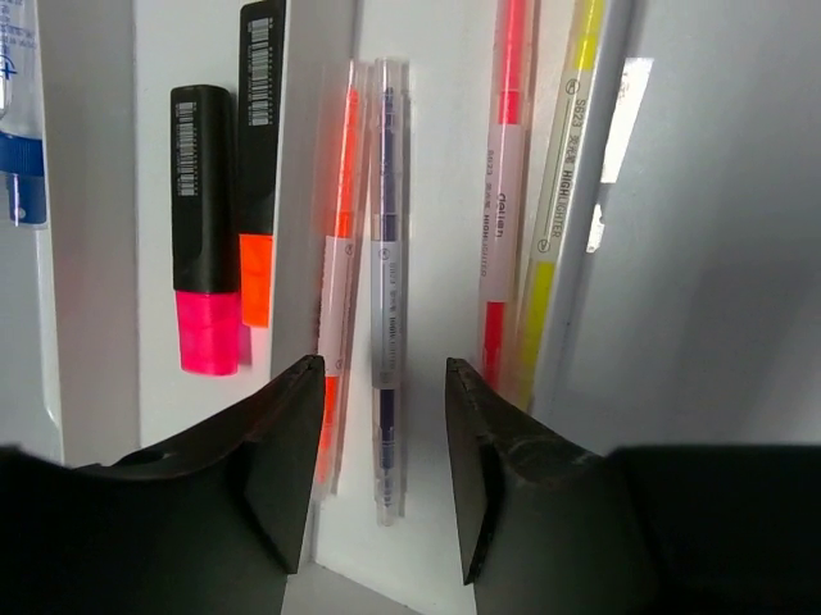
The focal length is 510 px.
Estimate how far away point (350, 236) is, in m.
0.17
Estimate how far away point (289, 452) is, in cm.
8.3
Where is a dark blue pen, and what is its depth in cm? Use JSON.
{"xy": [386, 176], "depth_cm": 15.8}
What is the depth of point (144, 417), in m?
0.24
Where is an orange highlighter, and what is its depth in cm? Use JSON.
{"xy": [343, 208], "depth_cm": 16.3}
